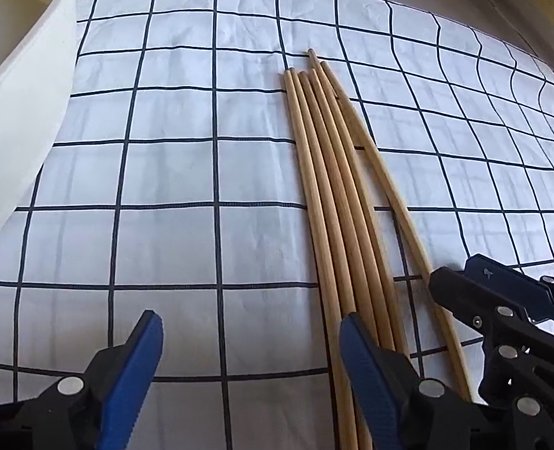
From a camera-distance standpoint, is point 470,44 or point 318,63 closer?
point 318,63

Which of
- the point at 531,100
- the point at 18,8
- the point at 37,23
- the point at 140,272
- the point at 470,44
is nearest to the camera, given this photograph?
the point at 37,23

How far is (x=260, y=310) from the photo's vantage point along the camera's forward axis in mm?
149

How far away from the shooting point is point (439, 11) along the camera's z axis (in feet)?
1.085

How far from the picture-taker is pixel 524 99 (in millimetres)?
281

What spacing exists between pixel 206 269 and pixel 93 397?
0.282 ft

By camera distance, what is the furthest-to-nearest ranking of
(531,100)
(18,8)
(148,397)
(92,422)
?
(531,100)
(18,8)
(148,397)
(92,422)

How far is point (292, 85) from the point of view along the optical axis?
204 mm

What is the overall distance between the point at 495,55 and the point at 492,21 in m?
0.183

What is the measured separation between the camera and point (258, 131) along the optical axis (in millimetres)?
189

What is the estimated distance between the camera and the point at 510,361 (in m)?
0.088

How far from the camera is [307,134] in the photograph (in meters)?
0.191

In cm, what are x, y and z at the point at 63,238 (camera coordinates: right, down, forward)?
(-9.9, 0.6, 14.4)

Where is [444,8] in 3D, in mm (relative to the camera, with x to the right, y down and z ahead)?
(210, -262, 339)

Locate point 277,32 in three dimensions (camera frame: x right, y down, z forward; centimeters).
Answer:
(0.2, -13.9, 23.0)

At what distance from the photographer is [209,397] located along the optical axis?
13.0 cm

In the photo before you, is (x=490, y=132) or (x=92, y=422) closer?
(x=92, y=422)

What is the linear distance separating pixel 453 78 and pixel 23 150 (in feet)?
1.014

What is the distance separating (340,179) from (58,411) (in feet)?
0.531

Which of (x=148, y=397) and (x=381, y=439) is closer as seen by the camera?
(x=381, y=439)

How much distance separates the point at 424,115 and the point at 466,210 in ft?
0.244

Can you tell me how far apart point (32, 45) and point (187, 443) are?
0.164 meters

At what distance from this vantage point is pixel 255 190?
6.80 inches
